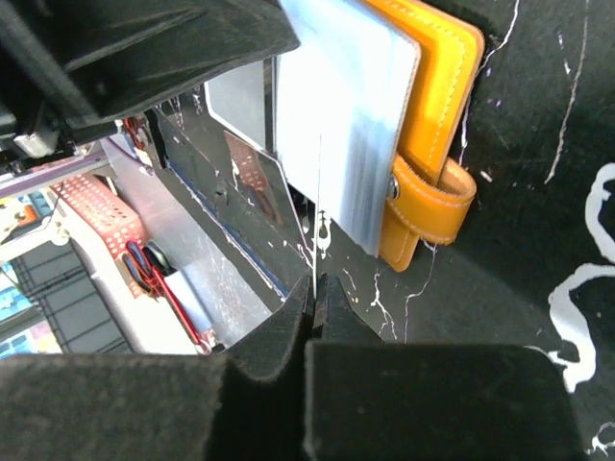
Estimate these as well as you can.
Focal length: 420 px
**Question:** Which is closer to the camera if you compare pixel (218, 123) and pixel (233, 288)?
A. pixel (218, 123)
B. pixel (233, 288)
**Answer:** A

**Question:** Camera-to-pixel (496, 72) range?
A. 1.3 cm
B. 10.7 cm
C. 2.7 cm
D. 5.4 cm
**Answer:** B

**Question:** How far does the camera sit from pixel (67, 72)?
A. 70.4 cm
B. 40.7 cm
C. 13.6 cm
D. 23.6 cm
**Answer:** C

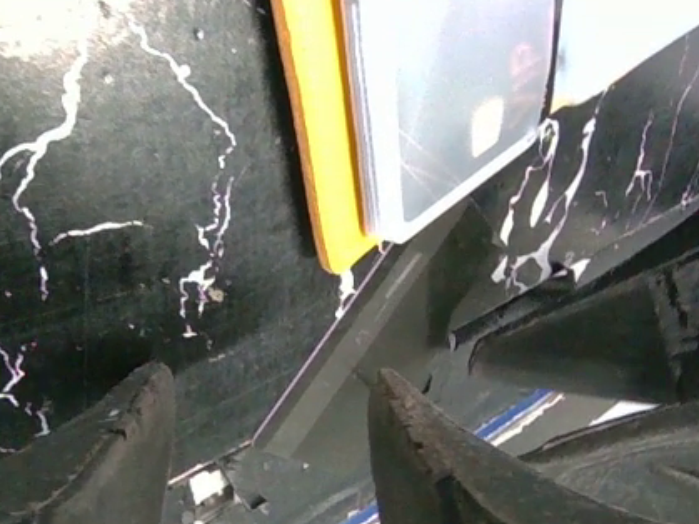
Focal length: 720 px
**Question:** Which is closer to the camera if you compare pixel (651, 478) and pixel (477, 25)?
A. pixel (477, 25)
B. pixel (651, 478)
**Answer:** A

**Question:** Camera-to-pixel (9, 249) range?
A. 11.0 cm
B. 20.8 cm
**Answer:** A

**Question:** How far does the camera sit from pixel (609, 102)?
A. 22.9 cm
B. 13.8 cm
C. 38.0 cm
**Answer:** A

